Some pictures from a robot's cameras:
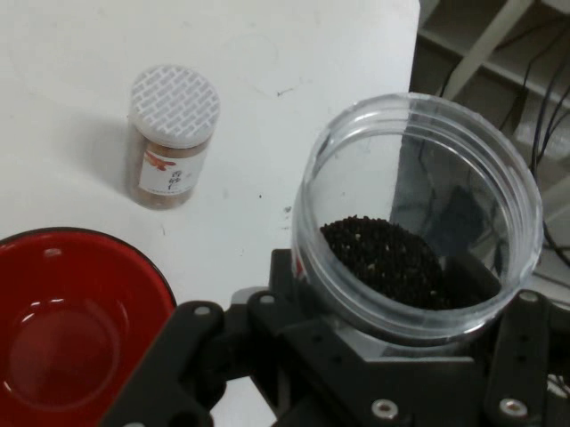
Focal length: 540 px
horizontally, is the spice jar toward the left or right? left
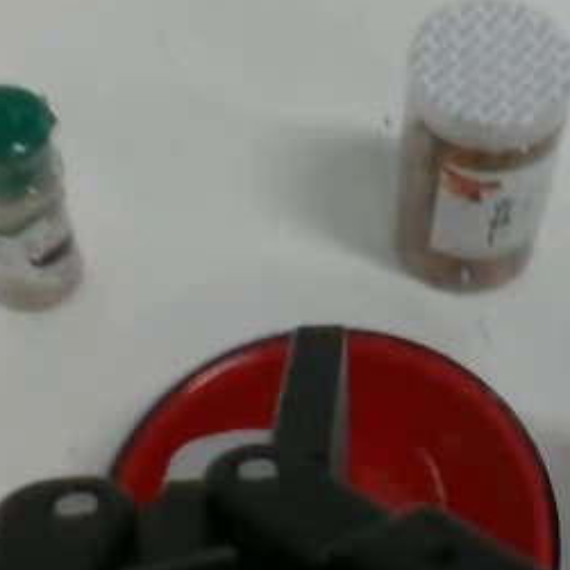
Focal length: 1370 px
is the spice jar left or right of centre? right
